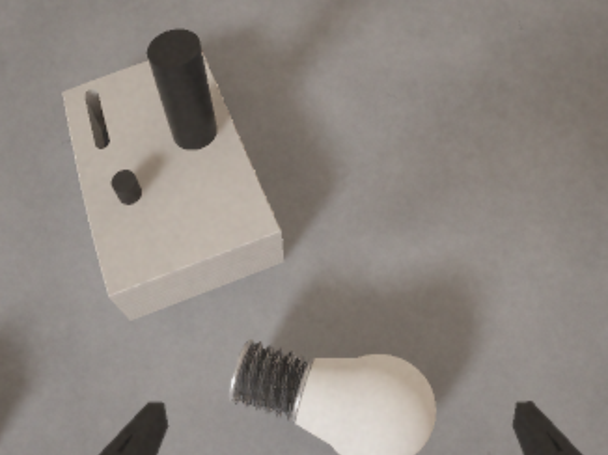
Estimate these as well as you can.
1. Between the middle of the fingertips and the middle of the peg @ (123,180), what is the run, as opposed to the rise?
128 mm
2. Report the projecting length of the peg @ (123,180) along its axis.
10 mm
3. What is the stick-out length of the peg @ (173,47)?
53 mm
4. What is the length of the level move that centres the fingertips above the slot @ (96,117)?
176 mm
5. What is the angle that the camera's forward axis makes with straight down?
27°
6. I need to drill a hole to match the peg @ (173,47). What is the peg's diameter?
20 mm
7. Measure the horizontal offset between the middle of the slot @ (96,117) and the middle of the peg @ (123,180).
48 mm
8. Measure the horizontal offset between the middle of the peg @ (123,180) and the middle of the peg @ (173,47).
40 mm
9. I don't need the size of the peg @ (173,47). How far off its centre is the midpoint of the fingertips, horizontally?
142 mm
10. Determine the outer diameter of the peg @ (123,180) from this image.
11 mm
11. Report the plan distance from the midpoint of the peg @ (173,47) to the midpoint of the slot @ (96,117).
50 mm
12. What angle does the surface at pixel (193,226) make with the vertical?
90°
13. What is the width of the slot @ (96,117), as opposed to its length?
7 mm
